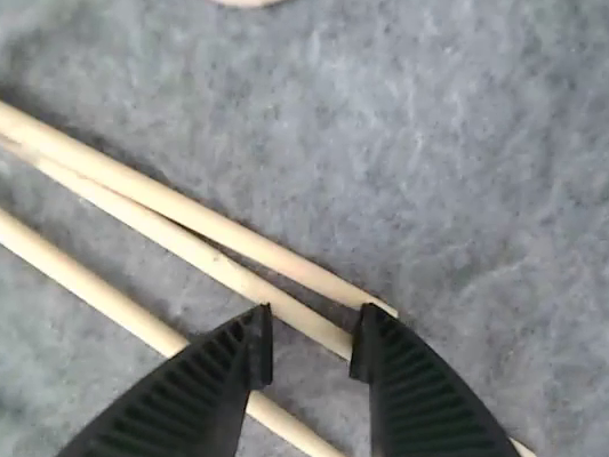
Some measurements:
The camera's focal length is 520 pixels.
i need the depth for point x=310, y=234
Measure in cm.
Close to 15.2 cm.
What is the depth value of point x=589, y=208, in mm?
It's 154 mm away.
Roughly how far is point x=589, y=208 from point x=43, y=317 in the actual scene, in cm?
The distance is about 16.2 cm.
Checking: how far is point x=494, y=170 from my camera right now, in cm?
It's roughly 14.9 cm from the lens.
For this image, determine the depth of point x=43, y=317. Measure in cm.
Estimated at 15.0 cm.
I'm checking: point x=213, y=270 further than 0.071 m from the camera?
yes
